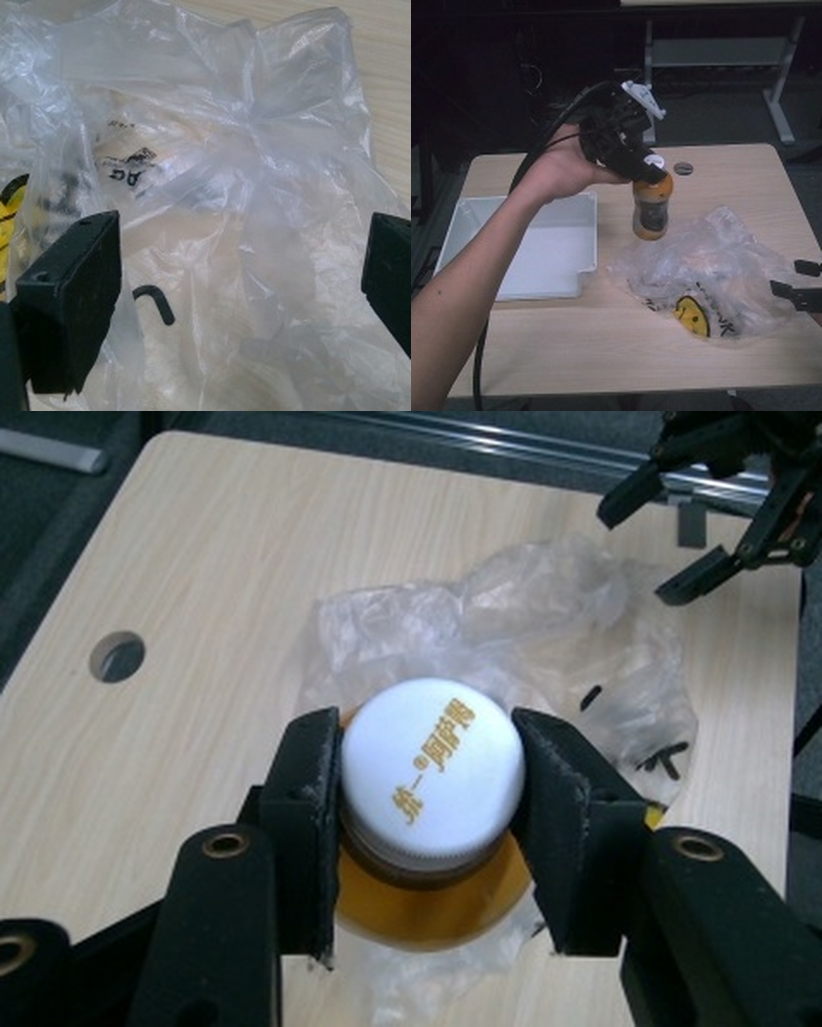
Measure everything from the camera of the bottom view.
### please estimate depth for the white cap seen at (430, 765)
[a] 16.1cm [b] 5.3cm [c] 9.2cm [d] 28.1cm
c

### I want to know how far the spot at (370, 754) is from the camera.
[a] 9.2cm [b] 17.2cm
a

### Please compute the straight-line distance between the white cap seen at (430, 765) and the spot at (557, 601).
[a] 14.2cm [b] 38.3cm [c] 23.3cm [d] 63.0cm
b

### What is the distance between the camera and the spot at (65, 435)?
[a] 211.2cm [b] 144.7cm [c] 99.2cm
b

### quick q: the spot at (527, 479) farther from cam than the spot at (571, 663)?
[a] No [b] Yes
b

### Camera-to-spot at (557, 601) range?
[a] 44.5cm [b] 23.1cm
a

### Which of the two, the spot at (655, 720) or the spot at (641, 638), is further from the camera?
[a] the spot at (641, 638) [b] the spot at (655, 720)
a

